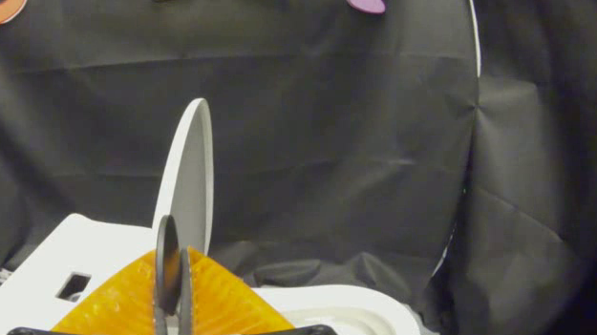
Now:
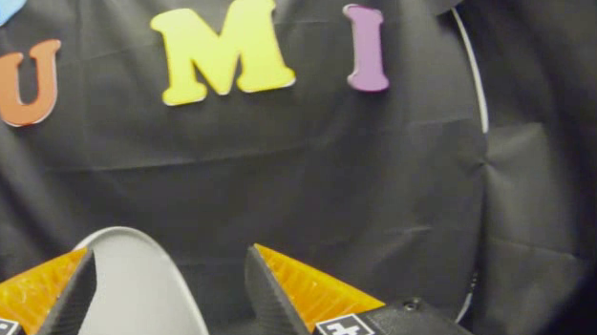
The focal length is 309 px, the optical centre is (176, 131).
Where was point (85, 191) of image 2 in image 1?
[56, 92]
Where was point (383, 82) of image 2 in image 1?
[380, 6]
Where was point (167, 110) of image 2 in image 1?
[151, 4]
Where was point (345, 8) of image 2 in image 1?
out of view
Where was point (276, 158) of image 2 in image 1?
[263, 65]
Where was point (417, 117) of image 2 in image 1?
[411, 47]
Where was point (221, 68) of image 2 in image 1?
out of view
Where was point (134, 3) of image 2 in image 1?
out of view
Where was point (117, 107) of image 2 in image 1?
[95, 3]
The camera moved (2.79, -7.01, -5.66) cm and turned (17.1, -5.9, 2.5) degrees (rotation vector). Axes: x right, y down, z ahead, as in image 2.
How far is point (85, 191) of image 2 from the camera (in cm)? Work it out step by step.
In image 1: (56, 92)
Lens distortion: too large to triangulate
Depth ≈ 100.8 cm
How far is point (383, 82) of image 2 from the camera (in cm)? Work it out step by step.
In image 1: (380, 6)
Lens distortion: too large to triangulate
Depth ≈ 76.4 cm
